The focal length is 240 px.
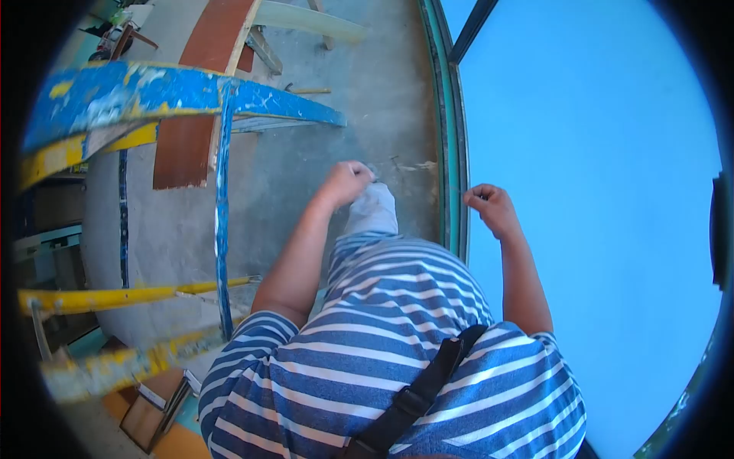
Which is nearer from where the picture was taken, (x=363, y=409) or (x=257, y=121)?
(x=363, y=409)

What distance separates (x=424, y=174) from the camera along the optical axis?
1296 millimetres

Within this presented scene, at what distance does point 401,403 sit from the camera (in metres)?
0.147

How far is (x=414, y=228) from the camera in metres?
1.271

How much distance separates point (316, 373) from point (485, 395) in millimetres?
150

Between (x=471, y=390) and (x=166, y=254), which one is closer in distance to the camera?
(x=471, y=390)

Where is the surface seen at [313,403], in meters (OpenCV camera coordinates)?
(-0.046, 0.135, 0.143)

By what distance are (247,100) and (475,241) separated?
113.9cm

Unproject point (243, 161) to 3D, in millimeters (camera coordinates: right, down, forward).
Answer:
(-836, -456, 1310)

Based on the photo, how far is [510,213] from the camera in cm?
36.6

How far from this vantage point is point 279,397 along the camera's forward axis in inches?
5.68

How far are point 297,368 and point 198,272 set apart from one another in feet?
5.753

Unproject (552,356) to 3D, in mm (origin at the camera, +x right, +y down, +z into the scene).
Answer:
(226, 156, 196)

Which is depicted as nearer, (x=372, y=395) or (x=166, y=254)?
(x=372, y=395)

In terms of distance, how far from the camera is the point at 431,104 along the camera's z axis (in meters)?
1.210

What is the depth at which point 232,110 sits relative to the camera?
1.063 feet

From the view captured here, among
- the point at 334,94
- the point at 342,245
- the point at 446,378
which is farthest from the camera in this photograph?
the point at 334,94

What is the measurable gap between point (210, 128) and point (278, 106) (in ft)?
0.589

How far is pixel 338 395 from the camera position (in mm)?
153

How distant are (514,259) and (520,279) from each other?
0.038m

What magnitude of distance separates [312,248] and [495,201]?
339 millimetres

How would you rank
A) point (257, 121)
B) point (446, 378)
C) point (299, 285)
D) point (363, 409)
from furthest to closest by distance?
point (257, 121) > point (299, 285) > point (446, 378) > point (363, 409)

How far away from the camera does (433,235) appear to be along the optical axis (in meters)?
1.289
